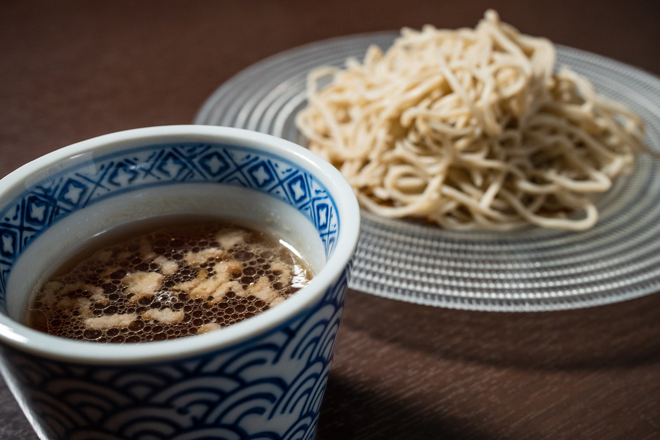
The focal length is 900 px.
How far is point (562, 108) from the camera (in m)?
0.396
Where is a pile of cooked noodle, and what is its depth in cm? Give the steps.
Location: (470, 129)
Endpoints: (298, 113), (641, 150)
Apparent size = √((641 - 298)² + (150 - 113)²) = 345 px
Actual size ≈ 15.0 cm
Distance = focal length × actual size / apparent size = 900 × 15.0 / 345 = 39.1 cm
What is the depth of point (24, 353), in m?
0.196
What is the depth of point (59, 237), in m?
0.241
